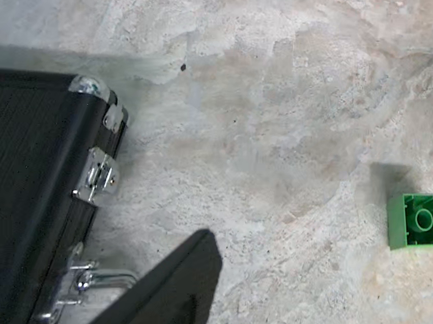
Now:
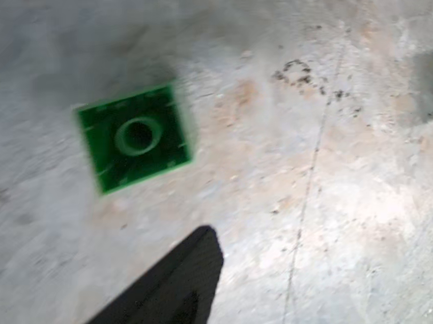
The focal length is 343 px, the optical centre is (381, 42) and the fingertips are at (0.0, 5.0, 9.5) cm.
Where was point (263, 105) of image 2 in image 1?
out of view
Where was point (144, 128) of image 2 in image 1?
[427, 216]
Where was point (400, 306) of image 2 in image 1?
out of view
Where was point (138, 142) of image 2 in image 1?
[422, 224]
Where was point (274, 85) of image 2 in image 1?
out of view
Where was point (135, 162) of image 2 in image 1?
[418, 237]
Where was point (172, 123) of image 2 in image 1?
out of view
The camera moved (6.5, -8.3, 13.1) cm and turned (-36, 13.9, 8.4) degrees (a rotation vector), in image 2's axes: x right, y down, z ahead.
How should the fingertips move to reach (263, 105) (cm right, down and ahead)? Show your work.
Same point in image 1: out of view, so can't triangulate
Depth by eye ≈ 19.1 cm
Right of the camera ≈ -6.6 cm
Down from the camera ≈ 3.3 cm
From the fingertips = (right, down, depth) - fingertips = (-6.6, 3.3, 19.1) - (0.0, 5.0, 9.5) = (-6.6, -1.7, 9.6) cm
Between the fingers? no
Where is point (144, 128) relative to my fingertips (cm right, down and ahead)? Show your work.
Same point in image 1: (427, 216)
Lens distortion: small
Without the rotation = (427, 216) rotated by (36, -13.9, -8.4) degrees = (348, -15)
Disparity in x = 348 - 144 = 204 px
Pixels from centre = 348 - 381 = -33 px
Depth = (focal length · move right - pixels from centre · move ahead) / disparity = (343 · 6.5 - (-33) · 13.1) / 204 = (2229.5 - (-432.3)) / 204 = 2661.8 / 204 = 13.0 cm
Right of the camera ≈ -9.0 cm
Down from the camera ≈ 3.0 cm
From the fingertips = (right, down, depth) - fingertips = (-9.0, 3.0, 13.0) - (0.0, 5.0, 9.5) = (-9.0, -2.0, 3.5) cm
Between the fingers? no
